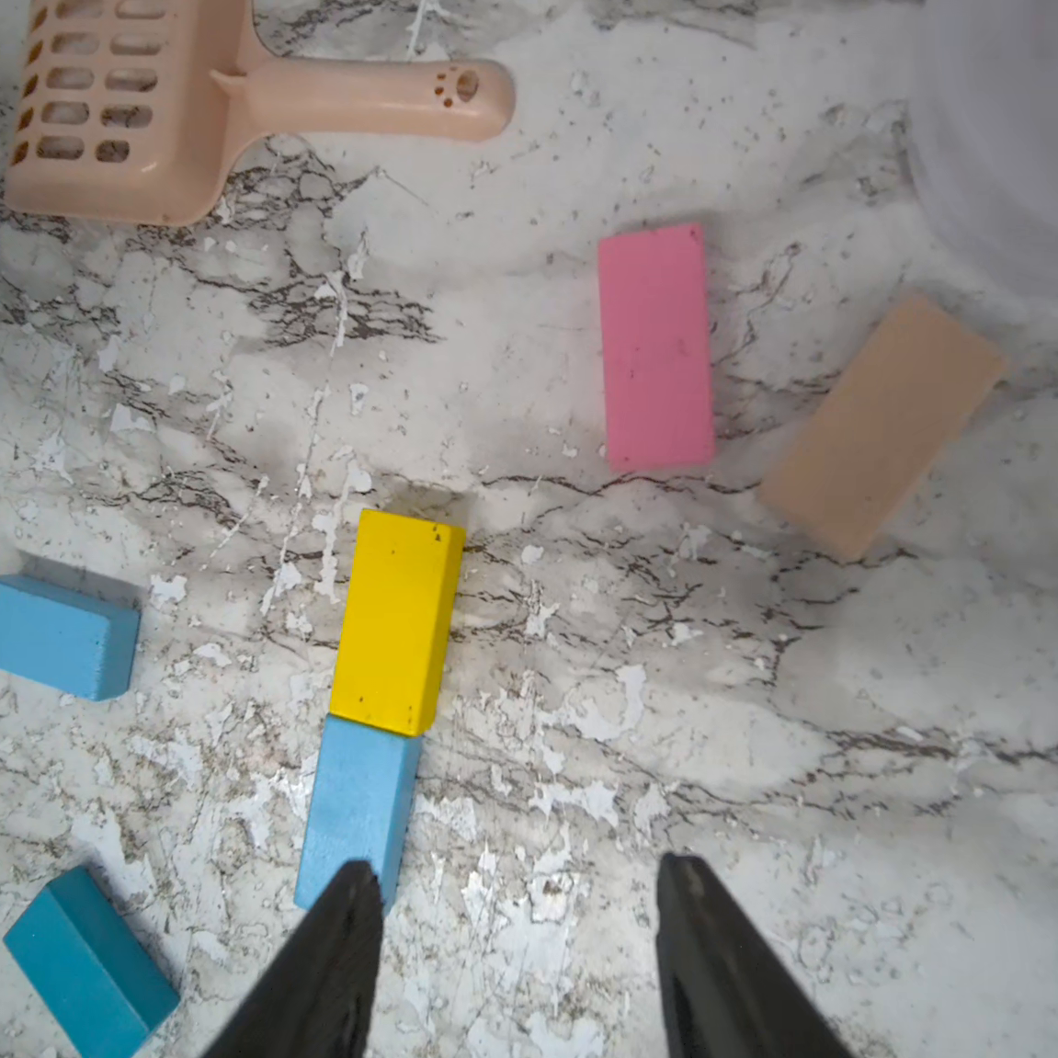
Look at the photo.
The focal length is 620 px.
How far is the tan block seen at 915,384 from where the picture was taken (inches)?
The tan block seen at 915,384 sits about 6.2 in away.

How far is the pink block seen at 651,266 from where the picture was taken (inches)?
The pink block seen at 651,266 sits about 6.7 in away.

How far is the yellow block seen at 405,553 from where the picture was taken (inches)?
The yellow block seen at 405,553 sits about 7.3 in away.

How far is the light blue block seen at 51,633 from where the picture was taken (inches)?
The light blue block seen at 51,633 sits about 8.5 in away.

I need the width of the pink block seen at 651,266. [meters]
Just about 0.028 m.

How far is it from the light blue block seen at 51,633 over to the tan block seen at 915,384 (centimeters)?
Best guess: 27.7 cm.

